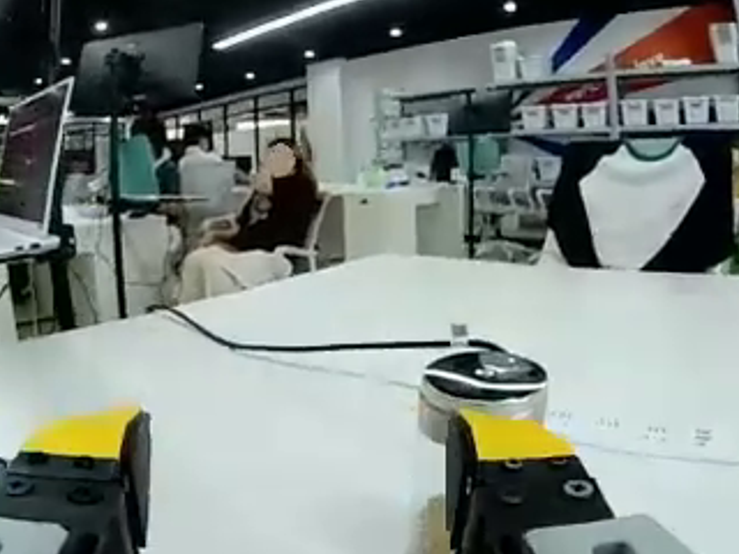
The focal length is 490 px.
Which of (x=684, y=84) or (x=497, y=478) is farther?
(x=684, y=84)

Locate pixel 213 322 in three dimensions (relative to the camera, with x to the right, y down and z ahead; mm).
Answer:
(-214, 67, 656)

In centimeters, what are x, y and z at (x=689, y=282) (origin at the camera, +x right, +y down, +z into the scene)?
(55.8, 3.4, 71.8)

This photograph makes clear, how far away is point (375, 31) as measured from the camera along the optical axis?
5402 mm

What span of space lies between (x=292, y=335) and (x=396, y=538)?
1.255 feet

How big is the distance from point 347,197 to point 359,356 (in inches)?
121.74

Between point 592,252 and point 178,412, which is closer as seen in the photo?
point 178,412

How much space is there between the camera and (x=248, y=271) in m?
2.041

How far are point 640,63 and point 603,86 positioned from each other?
0.507 m

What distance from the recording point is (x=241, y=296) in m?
0.785

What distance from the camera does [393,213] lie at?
3514mm

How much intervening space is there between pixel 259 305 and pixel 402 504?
1.646 ft

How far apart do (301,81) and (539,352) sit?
5.790 m

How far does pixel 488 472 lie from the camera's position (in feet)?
0.288

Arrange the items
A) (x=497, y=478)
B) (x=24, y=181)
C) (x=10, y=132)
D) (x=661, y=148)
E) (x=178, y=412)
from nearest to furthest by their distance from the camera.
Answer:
(x=497, y=478)
(x=178, y=412)
(x=24, y=181)
(x=10, y=132)
(x=661, y=148)

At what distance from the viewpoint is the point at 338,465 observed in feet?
1.097

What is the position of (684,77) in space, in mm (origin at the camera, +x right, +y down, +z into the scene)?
(3163, -1740, 3742)

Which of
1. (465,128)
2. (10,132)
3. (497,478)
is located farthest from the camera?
(465,128)

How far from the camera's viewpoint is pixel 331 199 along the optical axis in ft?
11.814

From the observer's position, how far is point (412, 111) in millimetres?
5707

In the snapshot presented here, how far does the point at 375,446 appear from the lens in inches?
14.19

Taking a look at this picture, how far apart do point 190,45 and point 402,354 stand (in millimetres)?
1768

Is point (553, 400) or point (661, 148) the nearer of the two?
point (553, 400)
